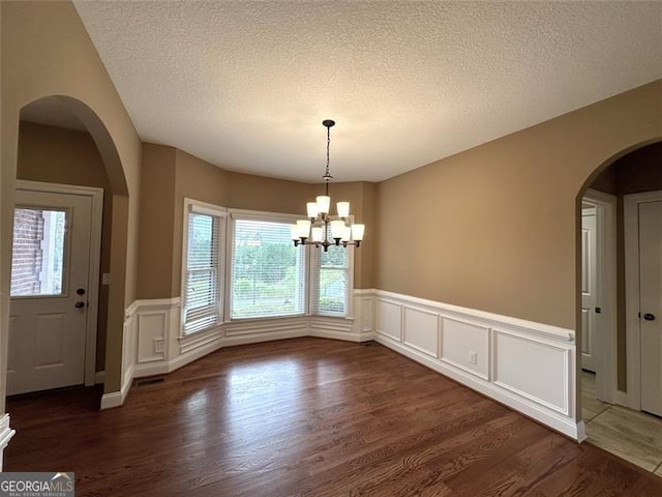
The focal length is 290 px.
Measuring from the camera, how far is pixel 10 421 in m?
2.45

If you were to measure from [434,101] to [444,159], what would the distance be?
1.45 meters

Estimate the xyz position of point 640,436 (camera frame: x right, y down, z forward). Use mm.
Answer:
(2604, 1578, 2420)

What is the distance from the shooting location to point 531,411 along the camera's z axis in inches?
104

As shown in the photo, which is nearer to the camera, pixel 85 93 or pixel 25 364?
pixel 85 93

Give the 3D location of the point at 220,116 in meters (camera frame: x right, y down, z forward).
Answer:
(-1.03, -1.23, 2.69)

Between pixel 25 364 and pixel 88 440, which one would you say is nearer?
pixel 88 440

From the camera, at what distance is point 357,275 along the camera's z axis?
485 centimetres

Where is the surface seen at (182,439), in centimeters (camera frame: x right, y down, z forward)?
(-116, 149, 224)

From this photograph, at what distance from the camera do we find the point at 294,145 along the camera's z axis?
10.9 feet

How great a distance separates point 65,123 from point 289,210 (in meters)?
2.85

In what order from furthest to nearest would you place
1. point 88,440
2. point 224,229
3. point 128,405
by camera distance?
point 224,229
point 128,405
point 88,440

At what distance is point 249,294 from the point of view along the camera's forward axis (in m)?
4.59

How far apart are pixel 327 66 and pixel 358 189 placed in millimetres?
2961

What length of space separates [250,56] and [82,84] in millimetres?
1003

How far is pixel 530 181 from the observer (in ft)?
8.95

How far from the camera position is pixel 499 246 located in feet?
9.84

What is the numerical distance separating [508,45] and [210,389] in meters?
3.83

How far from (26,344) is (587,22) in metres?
5.09

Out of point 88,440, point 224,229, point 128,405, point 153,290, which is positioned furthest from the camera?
point 224,229

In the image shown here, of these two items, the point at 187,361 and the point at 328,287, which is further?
the point at 328,287

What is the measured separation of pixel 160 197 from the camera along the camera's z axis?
11.0 feet

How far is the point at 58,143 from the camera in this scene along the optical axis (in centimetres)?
297
